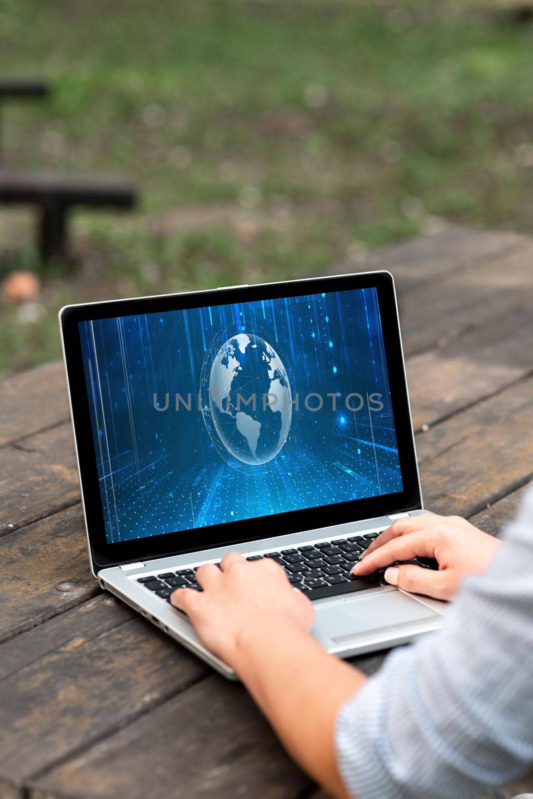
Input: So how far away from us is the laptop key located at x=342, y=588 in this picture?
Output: 1.394 metres
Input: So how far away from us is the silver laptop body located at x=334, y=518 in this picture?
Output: 1.515 metres
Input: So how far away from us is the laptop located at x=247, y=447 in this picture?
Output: 1.491 metres
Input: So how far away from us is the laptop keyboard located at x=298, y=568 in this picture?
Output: 1.431 metres
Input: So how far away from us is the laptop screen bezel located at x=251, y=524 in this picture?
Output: 1.486 metres
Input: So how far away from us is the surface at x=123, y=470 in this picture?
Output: 1.449 metres
